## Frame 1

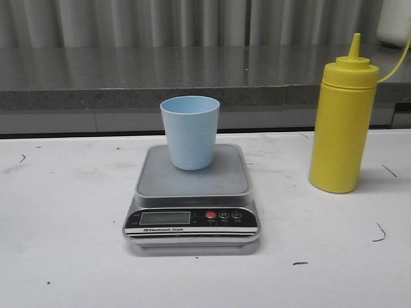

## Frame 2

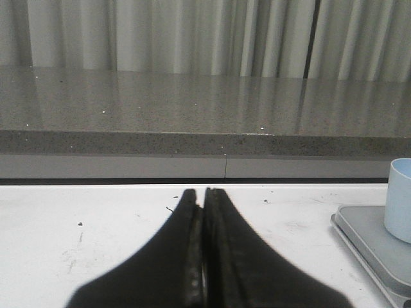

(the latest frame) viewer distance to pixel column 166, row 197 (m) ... 0.508
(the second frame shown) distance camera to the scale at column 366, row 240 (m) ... 0.371
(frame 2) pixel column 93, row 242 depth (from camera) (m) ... 0.397
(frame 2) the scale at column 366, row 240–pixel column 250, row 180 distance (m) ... 0.237
